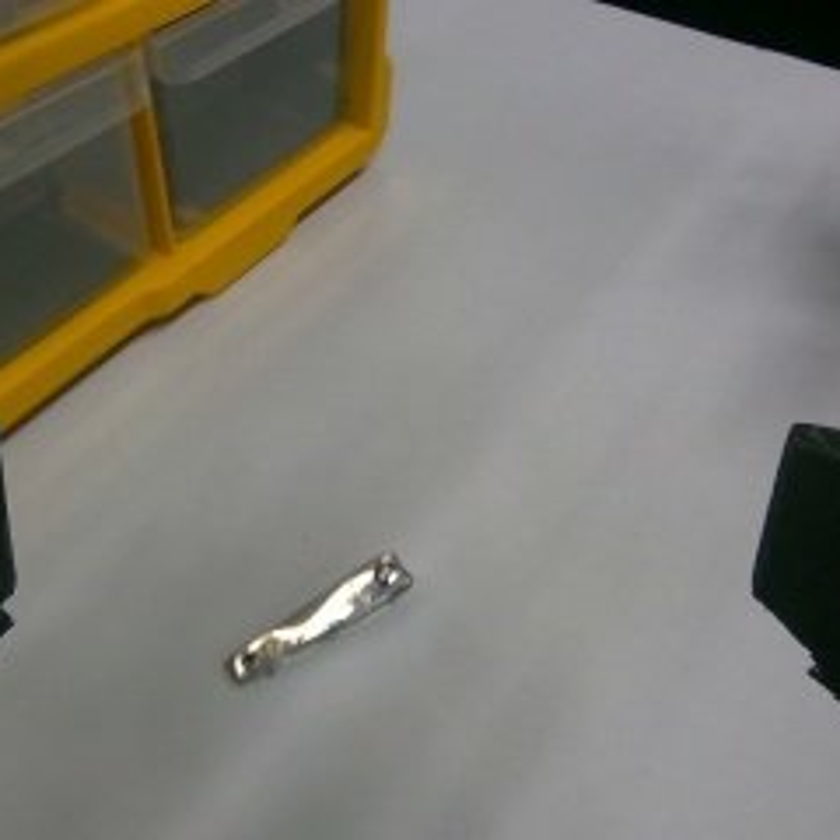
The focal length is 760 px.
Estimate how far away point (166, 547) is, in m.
0.241
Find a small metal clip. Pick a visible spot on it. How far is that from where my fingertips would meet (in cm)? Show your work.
Where the fingertips would meet: at (376, 470), depth: about 11.4 cm
Small metal clip: at (320, 617), depth: about 22.5 cm
Forward = object depth - fingertip depth = 22.5 - 11.4 = 11.1 cm
Right of the fingertips: about -0.7 cm
Down from the fingertips: about 5.1 cm
Straight-line distance = sqrt(forward^2 + right^2 + down^2) = sqrt(11.1^2 + (-0.7)^2 + 5.1^2) = 12.2 cm
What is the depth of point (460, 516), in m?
0.251
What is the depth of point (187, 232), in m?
0.295
